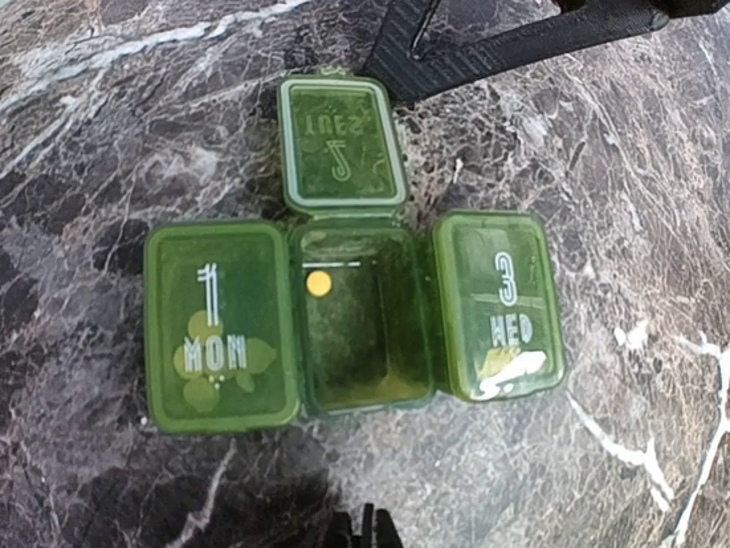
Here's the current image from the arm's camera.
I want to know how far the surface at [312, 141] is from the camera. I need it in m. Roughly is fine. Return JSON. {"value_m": 0.10}
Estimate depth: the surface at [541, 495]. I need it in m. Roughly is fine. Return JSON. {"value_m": 0.11}
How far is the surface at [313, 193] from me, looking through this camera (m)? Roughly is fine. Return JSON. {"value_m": 0.10}
